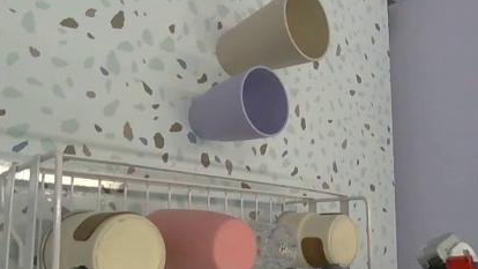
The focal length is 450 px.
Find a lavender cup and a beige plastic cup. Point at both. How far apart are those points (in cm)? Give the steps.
Lavender cup: at (219, 118), depth ≈ 50.3 cm
Beige plastic cup: at (286, 34), depth ≈ 49.5 cm
Offset across the image ≈ 11.8 cm
Depth offset = 50.3 - 49.5 = 0.8 cm
Distance = √(offset across the image² + depth offset²) = √(11.8² + 0.8²) = 11.8 cm
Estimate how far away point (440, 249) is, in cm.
38.3
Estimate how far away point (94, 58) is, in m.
0.471
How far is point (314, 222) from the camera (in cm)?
54.4
